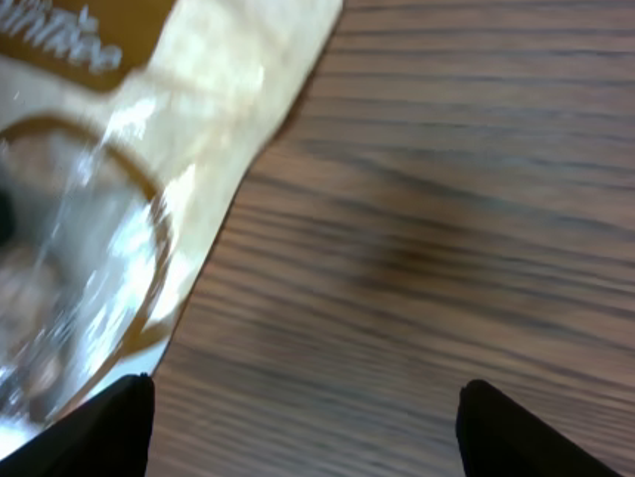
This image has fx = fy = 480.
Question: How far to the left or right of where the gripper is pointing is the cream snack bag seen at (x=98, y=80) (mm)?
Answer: From here, 69 mm left.

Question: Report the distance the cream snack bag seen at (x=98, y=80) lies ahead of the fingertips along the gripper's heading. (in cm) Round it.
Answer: Close to 9 cm.

